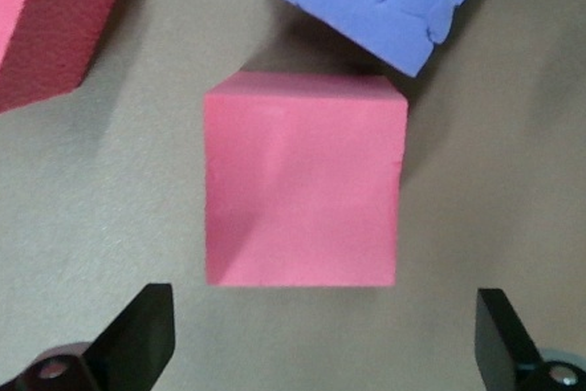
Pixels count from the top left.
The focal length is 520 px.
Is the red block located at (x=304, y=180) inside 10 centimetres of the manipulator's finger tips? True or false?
True
